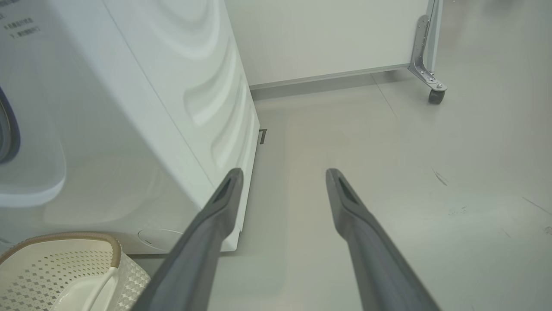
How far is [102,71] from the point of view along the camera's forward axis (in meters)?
0.180

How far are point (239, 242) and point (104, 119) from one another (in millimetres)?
367

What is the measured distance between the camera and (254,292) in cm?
40.9

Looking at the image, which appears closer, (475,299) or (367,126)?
(475,299)

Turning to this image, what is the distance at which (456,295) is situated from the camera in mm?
339

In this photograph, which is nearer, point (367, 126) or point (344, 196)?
point (344, 196)

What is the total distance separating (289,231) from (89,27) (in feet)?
1.482

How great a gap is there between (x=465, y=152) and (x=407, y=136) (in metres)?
0.149

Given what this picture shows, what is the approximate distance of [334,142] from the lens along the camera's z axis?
0.690 metres

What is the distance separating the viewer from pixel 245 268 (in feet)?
1.466

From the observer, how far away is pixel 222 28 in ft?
1.572

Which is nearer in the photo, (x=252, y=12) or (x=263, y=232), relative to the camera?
(x=263, y=232)

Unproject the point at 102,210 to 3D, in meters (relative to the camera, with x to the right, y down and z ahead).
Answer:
(-0.276, 0.060, 0.333)

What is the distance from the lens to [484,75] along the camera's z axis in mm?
803

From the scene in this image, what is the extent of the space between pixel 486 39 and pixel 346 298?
1.516 meters

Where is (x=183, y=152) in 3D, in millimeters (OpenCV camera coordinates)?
(-126, -27, 290)

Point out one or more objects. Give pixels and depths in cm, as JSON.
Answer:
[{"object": "basket", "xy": [51, 272], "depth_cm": 44.1}, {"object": "castor", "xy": [435, 93], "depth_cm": 70.5}]

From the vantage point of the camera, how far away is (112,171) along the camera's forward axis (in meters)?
0.266
